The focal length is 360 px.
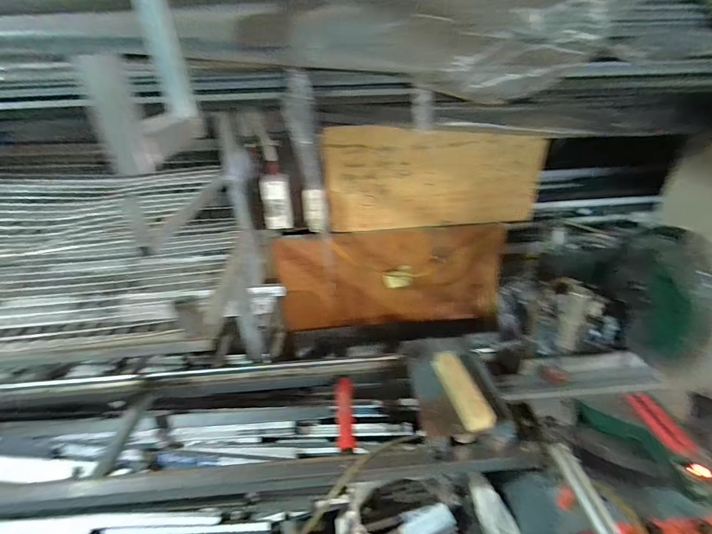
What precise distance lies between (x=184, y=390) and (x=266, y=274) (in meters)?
0.410

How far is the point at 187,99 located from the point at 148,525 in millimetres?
988

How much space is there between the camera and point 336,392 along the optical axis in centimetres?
99.4

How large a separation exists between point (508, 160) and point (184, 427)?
1.199 meters

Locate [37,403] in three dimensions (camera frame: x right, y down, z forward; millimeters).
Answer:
(-988, 425, 1126)

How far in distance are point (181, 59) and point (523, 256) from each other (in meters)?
1.122

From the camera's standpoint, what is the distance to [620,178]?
127.4 centimetres

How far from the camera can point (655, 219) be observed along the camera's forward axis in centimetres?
114.4

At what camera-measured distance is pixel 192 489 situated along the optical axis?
3.010 feet

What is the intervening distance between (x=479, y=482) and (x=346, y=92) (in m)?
1.066

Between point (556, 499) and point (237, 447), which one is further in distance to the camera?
point (237, 447)

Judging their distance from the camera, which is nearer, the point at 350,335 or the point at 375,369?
the point at 375,369

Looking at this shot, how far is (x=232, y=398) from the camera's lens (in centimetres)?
104.3

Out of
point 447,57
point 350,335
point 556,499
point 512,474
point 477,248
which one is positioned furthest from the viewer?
point 350,335

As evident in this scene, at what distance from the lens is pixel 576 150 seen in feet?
4.366

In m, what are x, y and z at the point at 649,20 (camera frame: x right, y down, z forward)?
(0.532, -0.447, 0.658)

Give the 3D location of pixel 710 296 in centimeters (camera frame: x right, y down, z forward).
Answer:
(67.5, 5.5, 69.0)

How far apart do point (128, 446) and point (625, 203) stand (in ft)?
5.668

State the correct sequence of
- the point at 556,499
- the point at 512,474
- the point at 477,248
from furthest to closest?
the point at 477,248
the point at 512,474
the point at 556,499

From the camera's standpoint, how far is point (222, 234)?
1.026m

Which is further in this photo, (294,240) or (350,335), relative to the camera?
(350,335)

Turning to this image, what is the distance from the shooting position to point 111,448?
894 mm

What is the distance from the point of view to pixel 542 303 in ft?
4.056
